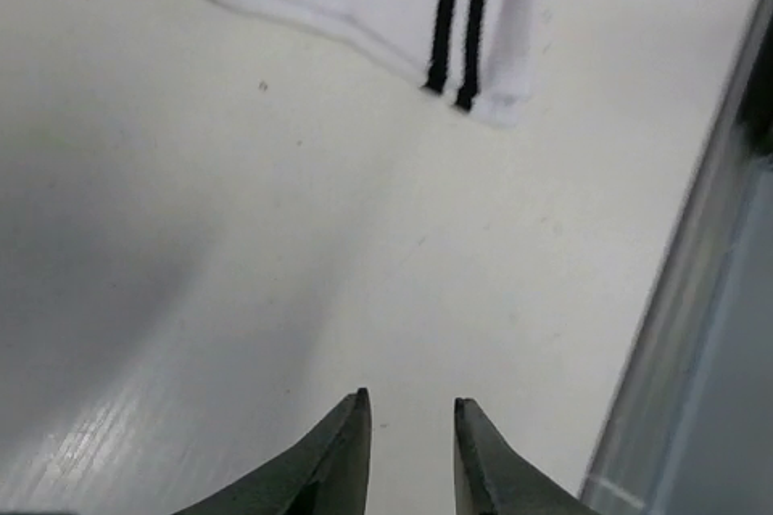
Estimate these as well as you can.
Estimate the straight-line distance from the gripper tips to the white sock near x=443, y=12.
Something like 195 mm.
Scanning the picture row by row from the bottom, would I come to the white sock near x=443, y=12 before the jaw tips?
No.
